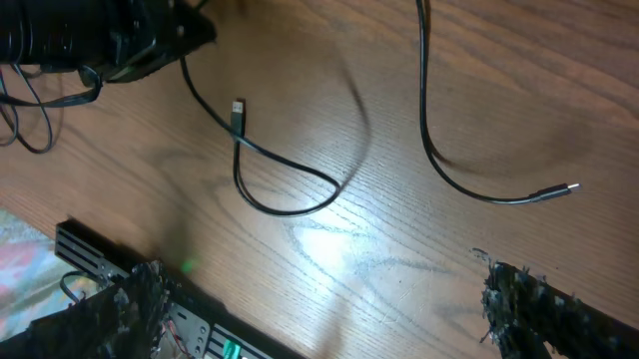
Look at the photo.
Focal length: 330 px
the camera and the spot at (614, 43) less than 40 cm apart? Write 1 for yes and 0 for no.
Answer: 1
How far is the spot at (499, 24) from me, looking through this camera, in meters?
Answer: 0.263 m
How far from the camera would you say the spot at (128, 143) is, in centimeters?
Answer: 43.2 cm
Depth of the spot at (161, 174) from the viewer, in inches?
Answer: 16.7 in
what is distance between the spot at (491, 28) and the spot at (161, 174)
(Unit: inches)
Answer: 15.8 in
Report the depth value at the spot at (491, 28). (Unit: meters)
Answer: 0.266 m
